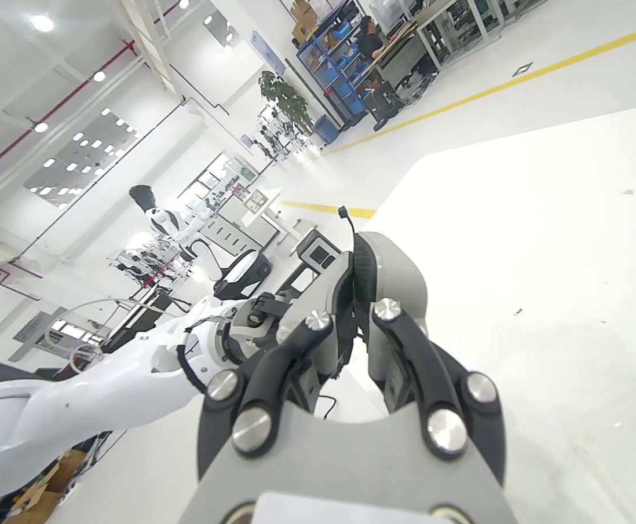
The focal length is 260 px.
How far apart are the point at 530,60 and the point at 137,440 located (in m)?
4.902

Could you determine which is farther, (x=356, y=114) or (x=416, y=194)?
(x=356, y=114)

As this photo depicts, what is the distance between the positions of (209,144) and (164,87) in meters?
1.491

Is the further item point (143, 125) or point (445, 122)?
point (143, 125)

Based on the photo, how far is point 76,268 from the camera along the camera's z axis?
5.916m

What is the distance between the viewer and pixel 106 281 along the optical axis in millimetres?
5995

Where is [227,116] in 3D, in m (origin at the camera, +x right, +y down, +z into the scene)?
(-2.032, -3.395, 6.116)

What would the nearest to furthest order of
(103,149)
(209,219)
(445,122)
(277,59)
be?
(445,122) < (209,219) < (277,59) < (103,149)

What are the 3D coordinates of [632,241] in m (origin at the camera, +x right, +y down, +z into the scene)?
(0.353, -0.023, 0.241)

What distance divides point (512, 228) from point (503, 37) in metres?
3.585

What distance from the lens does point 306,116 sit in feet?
16.459

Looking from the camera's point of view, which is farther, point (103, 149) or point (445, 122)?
point (103, 149)

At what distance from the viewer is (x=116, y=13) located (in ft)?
15.848

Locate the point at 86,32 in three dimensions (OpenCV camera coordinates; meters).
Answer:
(-4.087, -4.130, 4.983)

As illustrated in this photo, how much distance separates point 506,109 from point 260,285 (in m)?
2.841

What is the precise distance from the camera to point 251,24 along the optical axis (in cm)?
404.8

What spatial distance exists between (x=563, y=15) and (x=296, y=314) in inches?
136.02

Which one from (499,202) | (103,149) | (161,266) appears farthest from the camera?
(103,149)

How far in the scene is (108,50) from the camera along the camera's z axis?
5.553 m

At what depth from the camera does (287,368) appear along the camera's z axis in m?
0.077

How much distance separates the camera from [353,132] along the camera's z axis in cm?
447.6

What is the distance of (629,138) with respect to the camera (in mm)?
299

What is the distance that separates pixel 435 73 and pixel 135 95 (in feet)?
20.975
